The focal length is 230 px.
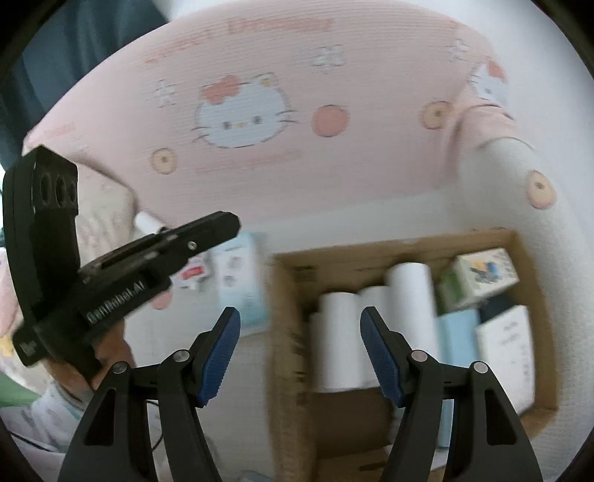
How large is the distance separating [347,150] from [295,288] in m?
0.32

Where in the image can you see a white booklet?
(509, 349)

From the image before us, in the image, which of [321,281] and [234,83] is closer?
[321,281]

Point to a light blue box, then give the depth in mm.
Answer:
(456, 340), 183 mm

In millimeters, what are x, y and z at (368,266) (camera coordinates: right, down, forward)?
(69, 18, 211)

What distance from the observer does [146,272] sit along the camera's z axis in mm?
112

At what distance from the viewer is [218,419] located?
0.29m

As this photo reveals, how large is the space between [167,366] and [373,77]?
0.43 m

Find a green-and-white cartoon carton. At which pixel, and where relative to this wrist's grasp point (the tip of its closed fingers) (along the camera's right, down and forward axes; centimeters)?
[479, 278], offset (19.0, -0.4, 5.2)

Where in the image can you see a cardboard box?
[286,333]

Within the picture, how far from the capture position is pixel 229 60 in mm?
285

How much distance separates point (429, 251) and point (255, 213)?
0.39 m

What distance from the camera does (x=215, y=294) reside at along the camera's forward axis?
39.9 cm

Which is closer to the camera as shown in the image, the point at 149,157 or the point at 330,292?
the point at 330,292

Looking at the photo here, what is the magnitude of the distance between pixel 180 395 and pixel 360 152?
44.0 cm

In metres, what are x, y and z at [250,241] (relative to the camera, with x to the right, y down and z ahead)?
(-0.091, -0.012, 0.446)

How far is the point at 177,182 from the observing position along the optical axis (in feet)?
1.57

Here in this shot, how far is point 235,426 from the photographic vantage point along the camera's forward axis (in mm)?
280

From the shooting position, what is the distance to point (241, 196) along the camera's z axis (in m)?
0.53

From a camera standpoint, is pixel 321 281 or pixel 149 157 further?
pixel 149 157

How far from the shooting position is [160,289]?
116 mm

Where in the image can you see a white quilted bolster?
[549,259]
